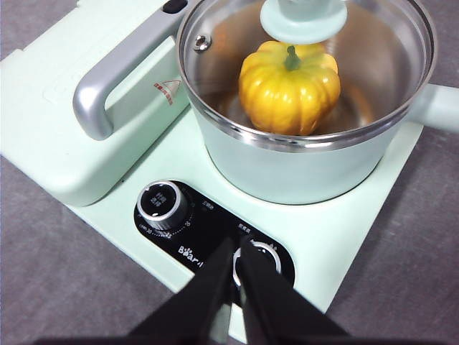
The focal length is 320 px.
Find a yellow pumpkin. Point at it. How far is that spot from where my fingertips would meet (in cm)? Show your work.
Where the fingertips would meet: at (237, 249), depth ≈ 12.3 cm
Yellow pumpkin: at (289, 83), depth ≈ 23.8 cm
Forward = object depth - fingertip depth = 23.8 - 12.3 = 11.5 cm
Right of the fingertips ≈ 3.9 cm
Down from the fingertips ≈ -9.5 cm
Distance = √(forward² + right² + down²) = √(11.5² + 3.9² + (-9.5)²) = 15.4 cm
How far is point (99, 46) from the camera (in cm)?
30.5
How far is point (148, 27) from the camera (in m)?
0.252
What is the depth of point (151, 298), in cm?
27.9
